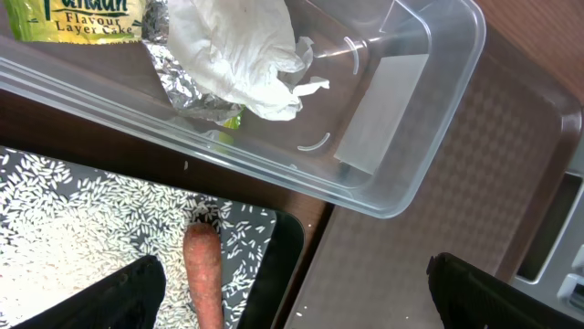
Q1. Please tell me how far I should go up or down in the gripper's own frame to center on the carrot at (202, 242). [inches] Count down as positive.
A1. 2.8

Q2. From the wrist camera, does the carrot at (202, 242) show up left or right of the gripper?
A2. left

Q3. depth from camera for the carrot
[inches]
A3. 8.3

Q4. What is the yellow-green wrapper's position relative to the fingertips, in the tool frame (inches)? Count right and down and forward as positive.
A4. -4.8, -2.8, 4.7

